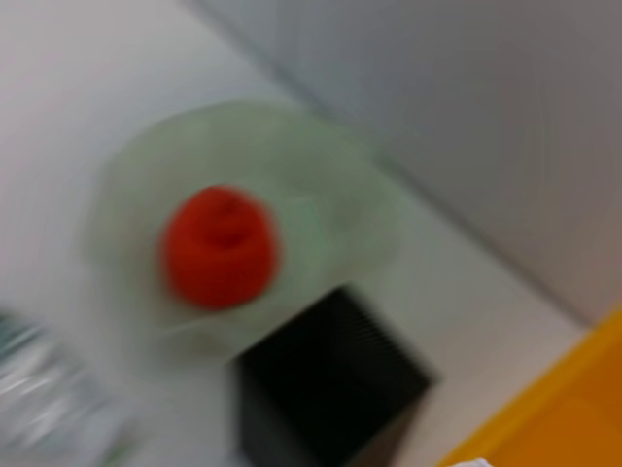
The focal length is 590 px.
Query: Estimate the camera's range to point (216, 220). Tell me briefly.
Result: The depth is 0.399 meters.
Query: 0.3 meters: is point (345, 92) farther than that from the camera? (yes/no)
Result: Yes.
Query: quick q: point (383, 101) farther from cam than point (466, 369)? (yes/no)
Result: Yes.
Query: Between point (271, 408) and point (436, 320), how much farther out is the latter? Tell me briefly.
Result: About 0.145 meters further away.
